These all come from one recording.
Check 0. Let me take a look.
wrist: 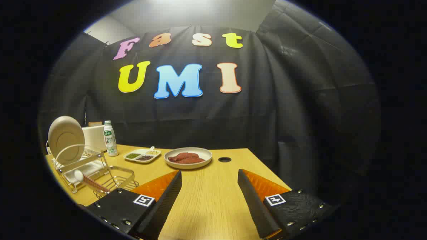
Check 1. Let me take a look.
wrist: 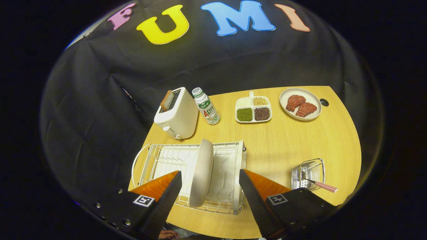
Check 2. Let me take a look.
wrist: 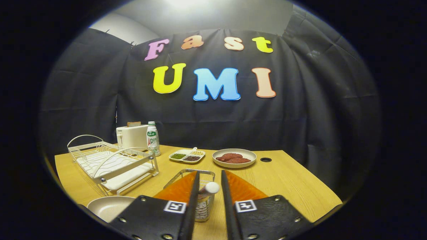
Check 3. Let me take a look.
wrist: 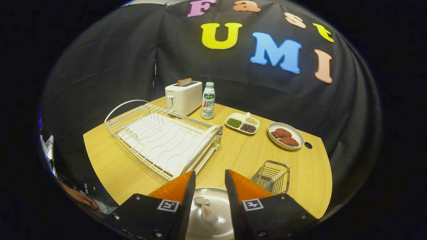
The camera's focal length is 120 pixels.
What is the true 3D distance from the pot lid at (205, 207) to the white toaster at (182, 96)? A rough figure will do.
19in
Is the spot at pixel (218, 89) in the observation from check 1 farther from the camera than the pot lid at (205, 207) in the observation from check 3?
Yes
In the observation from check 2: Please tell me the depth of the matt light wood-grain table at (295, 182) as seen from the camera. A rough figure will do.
9in
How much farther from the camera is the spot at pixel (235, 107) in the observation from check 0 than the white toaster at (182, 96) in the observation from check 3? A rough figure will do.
12in
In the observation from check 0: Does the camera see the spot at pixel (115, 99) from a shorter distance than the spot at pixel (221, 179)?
No
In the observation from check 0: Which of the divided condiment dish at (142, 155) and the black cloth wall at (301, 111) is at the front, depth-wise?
The divided condiment dish
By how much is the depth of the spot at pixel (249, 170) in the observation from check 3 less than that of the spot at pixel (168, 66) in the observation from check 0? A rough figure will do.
17in
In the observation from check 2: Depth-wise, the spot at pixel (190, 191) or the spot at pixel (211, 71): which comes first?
The spot at pixel (190, 191)
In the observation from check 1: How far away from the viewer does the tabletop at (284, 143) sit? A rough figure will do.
14in
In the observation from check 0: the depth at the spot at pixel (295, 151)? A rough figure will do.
22in
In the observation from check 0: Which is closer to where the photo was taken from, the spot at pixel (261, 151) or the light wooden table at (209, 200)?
The light wooden table at (209, 200)
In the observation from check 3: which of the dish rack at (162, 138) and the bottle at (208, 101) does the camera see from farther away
The bottle
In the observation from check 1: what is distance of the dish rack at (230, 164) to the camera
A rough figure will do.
14in
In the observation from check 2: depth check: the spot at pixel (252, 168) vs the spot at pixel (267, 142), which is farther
The spot at pixel (267, 142)
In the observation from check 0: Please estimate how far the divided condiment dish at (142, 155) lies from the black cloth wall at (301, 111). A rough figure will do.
35in
